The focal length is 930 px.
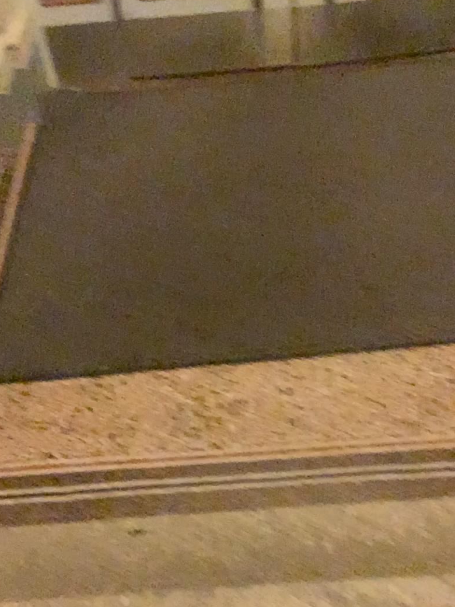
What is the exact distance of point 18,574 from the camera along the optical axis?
2.48 m

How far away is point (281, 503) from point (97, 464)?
63cm

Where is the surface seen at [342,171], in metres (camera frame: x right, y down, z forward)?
(0.50, -0.57, 4.01)

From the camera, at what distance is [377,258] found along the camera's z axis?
353cm

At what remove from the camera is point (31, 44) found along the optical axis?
14.3ft

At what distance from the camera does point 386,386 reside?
121 inches

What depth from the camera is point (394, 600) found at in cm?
218

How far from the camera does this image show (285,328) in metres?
3.31

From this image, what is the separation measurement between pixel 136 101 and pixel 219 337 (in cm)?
180

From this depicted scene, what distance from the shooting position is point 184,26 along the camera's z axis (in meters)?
4.66

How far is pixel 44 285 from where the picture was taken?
12.0ft

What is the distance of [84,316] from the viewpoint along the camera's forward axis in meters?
3.49

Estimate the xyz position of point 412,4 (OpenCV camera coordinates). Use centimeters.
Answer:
(89, -143, 449)

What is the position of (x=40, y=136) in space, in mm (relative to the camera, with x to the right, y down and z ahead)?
(-899, -804, 4541)

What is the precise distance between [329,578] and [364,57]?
3042mm

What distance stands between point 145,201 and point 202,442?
1382 millimetres
